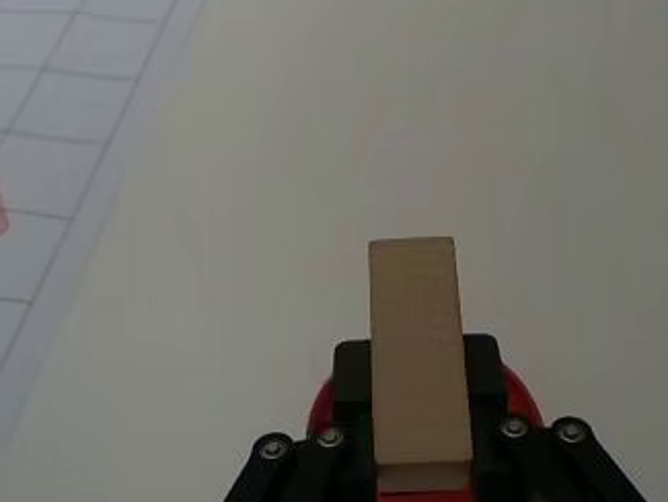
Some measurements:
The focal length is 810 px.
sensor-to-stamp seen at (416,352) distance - 163 mm
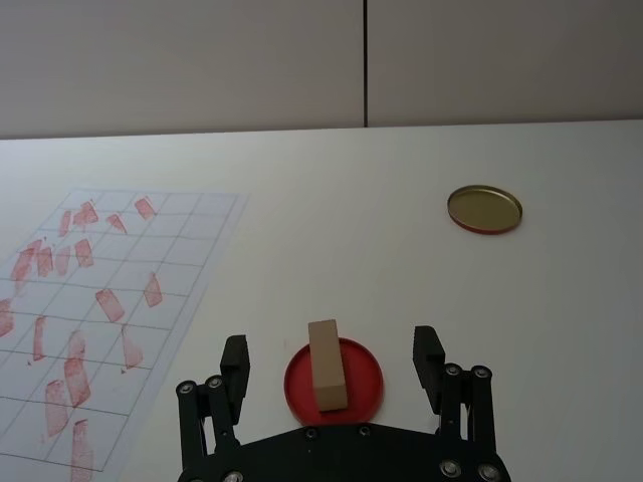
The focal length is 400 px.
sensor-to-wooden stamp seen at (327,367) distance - 233 mm
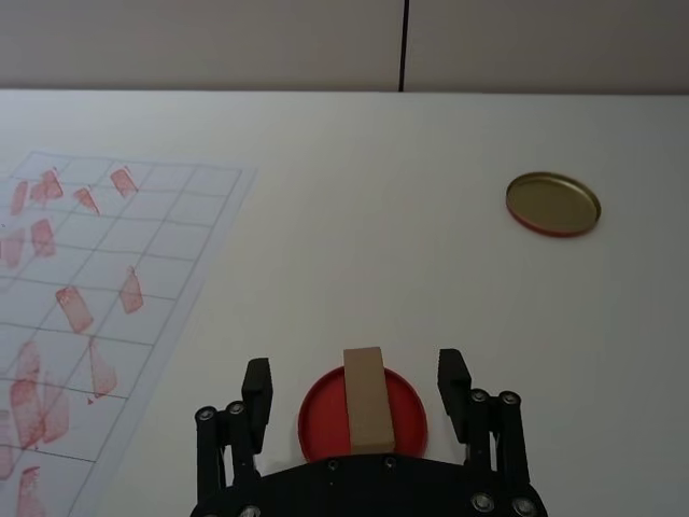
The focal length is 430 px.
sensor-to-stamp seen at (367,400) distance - 191 mm
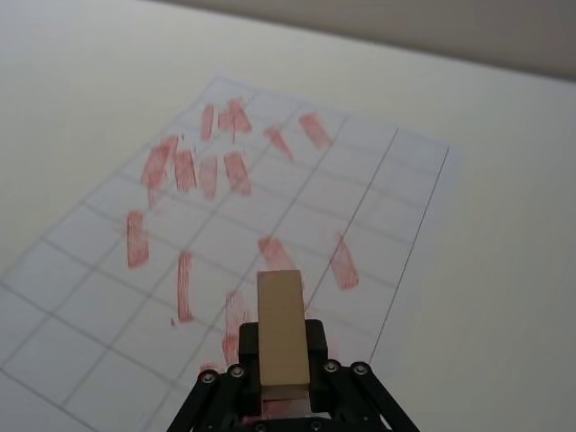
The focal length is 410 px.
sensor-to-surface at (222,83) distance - 343 mm
